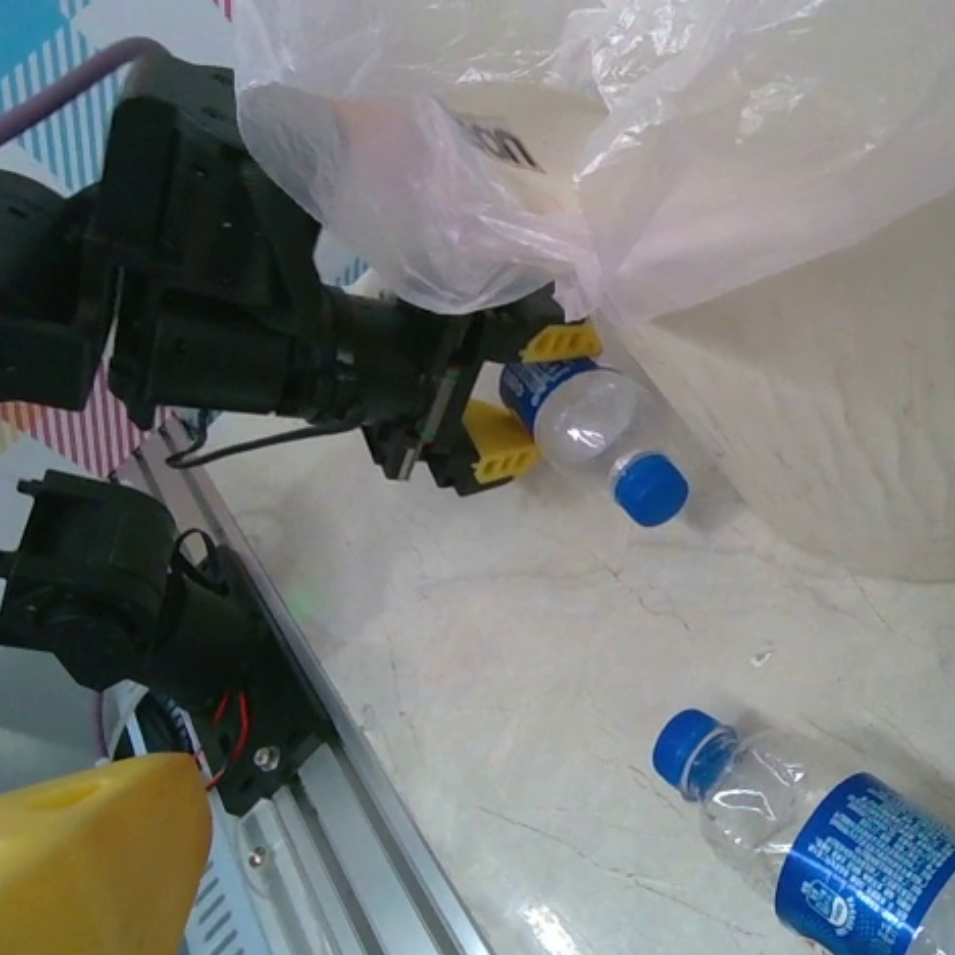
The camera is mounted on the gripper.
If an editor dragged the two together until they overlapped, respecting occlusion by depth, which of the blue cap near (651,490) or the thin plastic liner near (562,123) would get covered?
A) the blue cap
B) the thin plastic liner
A) the blue cap
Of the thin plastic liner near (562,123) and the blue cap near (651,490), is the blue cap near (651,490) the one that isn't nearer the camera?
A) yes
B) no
A) yes
